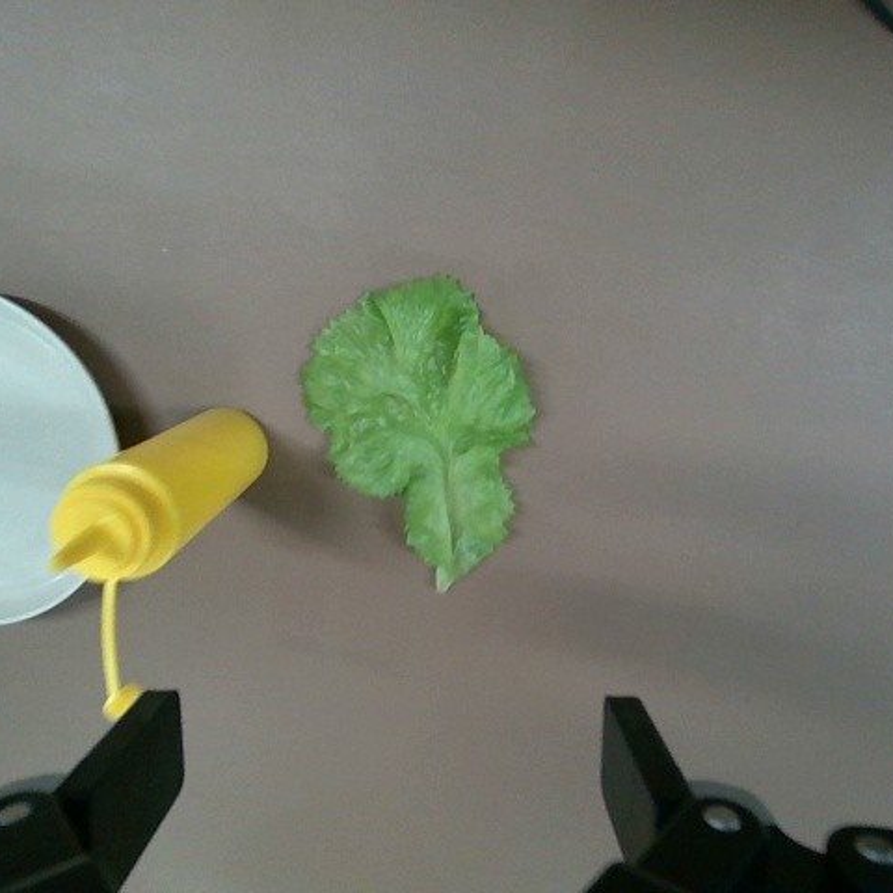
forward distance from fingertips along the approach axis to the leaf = 22.3 cm
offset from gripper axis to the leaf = Right by 0.1 cm, up by 5.0 cm
